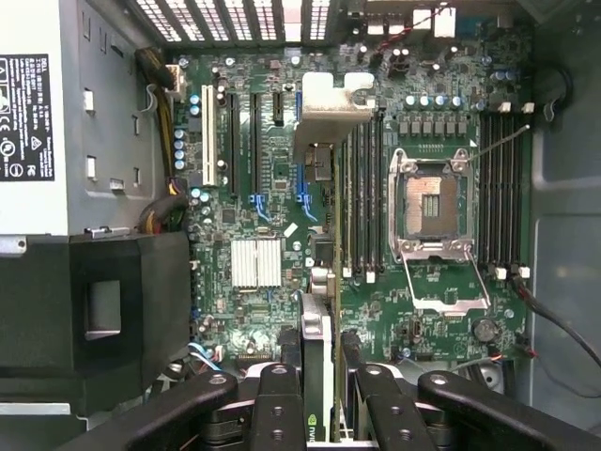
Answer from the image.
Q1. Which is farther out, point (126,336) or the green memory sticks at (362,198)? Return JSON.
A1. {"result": "green memory sticks at (362,198)"}

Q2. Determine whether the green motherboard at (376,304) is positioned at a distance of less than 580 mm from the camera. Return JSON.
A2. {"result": true}

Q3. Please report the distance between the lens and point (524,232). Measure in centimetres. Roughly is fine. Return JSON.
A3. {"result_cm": 33}

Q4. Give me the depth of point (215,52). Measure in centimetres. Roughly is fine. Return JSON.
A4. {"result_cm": 33}

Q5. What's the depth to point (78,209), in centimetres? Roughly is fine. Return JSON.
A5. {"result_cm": 20}

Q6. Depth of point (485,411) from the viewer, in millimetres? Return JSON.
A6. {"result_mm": 87}

